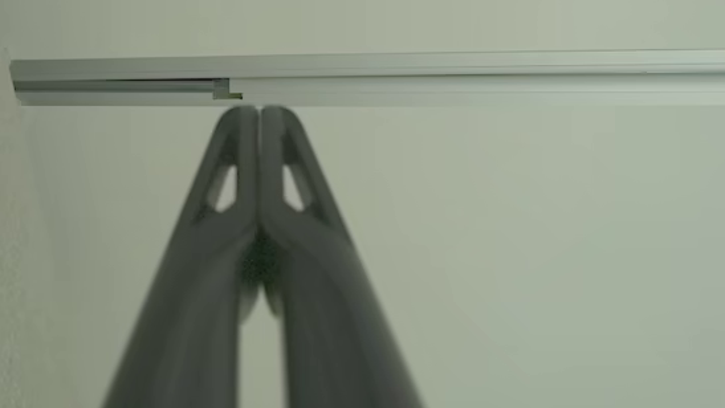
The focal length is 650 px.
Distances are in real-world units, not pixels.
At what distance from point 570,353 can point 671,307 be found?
155mm

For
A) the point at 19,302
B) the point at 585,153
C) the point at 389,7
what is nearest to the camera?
the point at 19,302

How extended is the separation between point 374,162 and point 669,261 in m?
0.443

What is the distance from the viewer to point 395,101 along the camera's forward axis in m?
0.777

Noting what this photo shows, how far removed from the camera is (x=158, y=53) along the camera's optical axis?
70.3 centimetres

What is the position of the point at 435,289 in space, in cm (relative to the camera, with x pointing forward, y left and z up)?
(96.2, -10.0, -11.3)

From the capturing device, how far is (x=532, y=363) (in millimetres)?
1068

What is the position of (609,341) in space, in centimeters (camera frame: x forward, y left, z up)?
(105.8, -35.7, -19.2)

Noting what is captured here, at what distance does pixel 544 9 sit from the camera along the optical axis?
0.729m

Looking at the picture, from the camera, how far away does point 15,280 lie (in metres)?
0.396

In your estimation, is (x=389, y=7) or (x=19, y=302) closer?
(x=19, y=302)

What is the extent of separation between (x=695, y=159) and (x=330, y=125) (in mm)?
462

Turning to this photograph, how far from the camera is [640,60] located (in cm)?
77.9

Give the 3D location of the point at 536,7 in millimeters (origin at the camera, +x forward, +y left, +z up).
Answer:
(726, -194, 219)

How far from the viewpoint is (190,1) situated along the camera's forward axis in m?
0.670

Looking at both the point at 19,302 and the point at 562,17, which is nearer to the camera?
the point at 19,302

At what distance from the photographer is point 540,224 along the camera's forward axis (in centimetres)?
91.1

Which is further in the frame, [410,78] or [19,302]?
[410,78]

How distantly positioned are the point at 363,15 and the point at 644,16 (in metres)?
0.315

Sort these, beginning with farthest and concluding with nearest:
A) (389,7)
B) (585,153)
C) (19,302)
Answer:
(585,153), (389,7), (19,302)

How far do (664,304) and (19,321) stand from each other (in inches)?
35.12

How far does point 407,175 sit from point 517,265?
217 mm

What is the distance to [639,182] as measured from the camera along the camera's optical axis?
0.888 m
